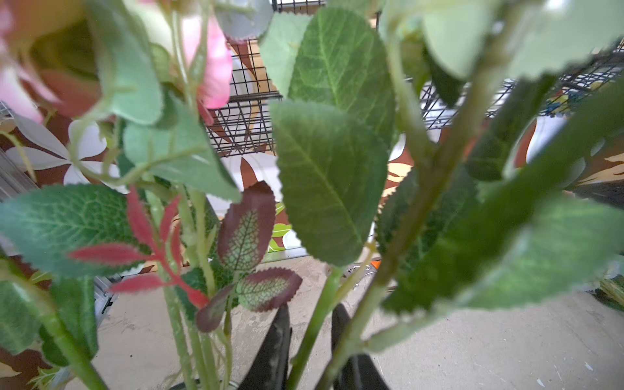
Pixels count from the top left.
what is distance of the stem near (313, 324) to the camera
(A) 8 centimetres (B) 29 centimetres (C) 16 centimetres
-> (A) 8 centimetres
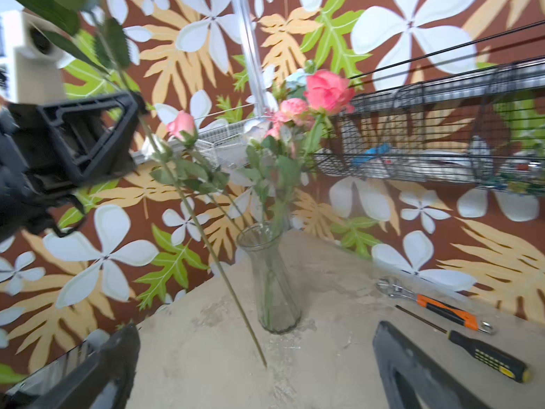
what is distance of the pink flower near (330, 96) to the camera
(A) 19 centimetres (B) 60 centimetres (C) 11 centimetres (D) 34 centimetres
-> (D) 34 centimetres
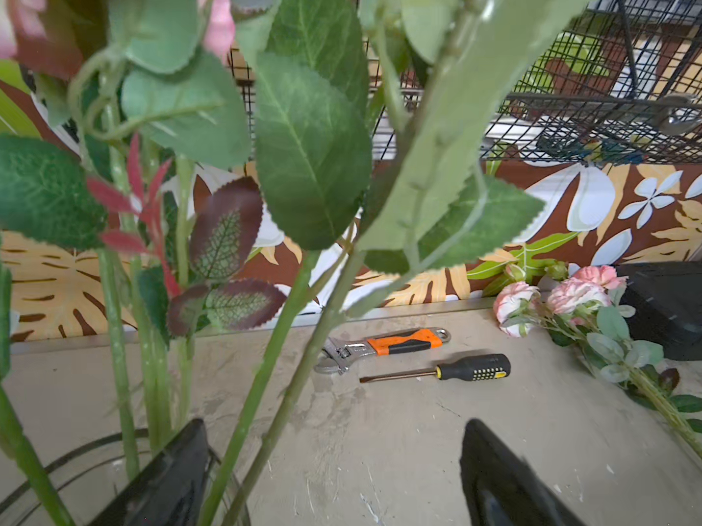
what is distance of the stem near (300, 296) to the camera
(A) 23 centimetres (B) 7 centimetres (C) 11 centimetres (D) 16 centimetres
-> (C) 11 centimetres
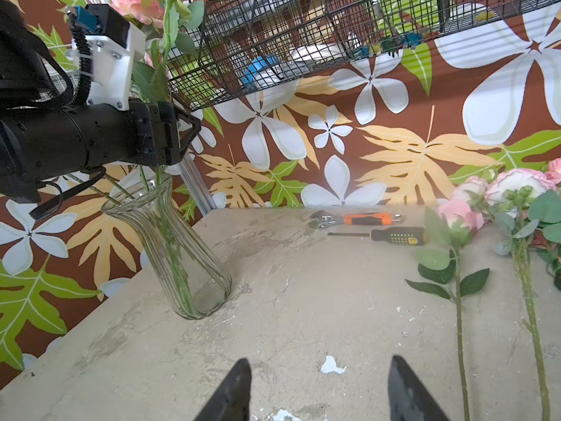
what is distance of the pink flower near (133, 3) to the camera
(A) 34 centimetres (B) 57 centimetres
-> (A) 34 centimetres
